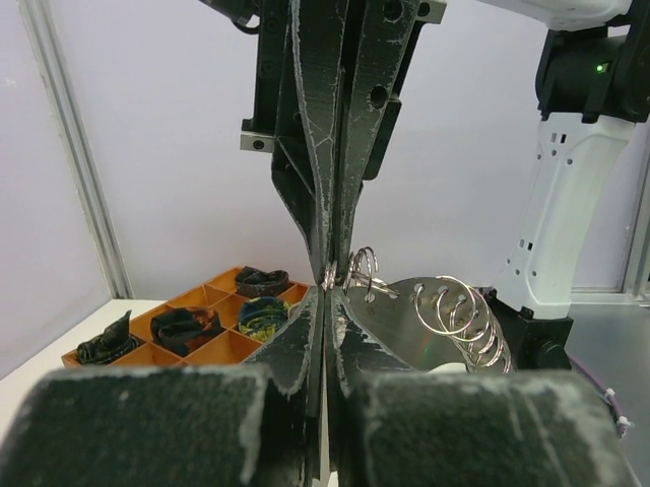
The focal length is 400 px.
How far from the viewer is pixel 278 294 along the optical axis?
697 mm

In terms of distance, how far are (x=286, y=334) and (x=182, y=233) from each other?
784 millimetres

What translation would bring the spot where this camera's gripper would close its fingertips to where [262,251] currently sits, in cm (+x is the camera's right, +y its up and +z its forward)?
(-13.7, 0.2, 65.5)

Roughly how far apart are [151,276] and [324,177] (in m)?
0.821

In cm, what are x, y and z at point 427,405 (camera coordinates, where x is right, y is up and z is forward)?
(0.8, -1.3, 3.2)

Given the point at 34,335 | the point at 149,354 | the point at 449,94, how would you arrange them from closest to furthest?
the point at 149,354
the point at 449,94
the point at 34,335

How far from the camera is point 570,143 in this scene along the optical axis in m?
0.350

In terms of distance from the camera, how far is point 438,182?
698 millimetres

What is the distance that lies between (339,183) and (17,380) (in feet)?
2.299

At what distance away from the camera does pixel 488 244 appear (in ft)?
2.377

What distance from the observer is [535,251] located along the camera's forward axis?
1.256ft

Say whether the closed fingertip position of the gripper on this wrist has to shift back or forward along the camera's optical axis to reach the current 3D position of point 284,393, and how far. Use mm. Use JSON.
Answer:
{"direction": "back", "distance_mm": 109}

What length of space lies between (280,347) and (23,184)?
0.796m

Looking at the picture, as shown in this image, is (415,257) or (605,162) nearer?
(605,162)

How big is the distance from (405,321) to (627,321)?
2.141 feet

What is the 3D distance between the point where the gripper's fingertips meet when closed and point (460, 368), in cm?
5.9

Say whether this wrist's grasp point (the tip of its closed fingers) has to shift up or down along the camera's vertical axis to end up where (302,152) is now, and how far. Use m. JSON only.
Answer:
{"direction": "up", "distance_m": 0.062}

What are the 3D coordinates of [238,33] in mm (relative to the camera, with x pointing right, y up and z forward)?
(-157, 353, 664)

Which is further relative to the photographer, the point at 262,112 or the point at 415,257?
the point at 415,257

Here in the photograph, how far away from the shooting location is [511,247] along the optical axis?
71.9 cm

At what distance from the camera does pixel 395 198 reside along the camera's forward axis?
0.721 metres

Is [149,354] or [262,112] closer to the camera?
[262,112]

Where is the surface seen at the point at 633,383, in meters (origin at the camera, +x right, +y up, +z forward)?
(0.384, -0.178, 0.498)

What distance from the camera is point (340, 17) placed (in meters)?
0.149

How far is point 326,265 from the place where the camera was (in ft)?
0.529

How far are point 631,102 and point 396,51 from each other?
0.880 feet

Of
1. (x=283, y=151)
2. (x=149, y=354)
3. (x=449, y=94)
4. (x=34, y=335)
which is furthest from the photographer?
(x=34, y=335)
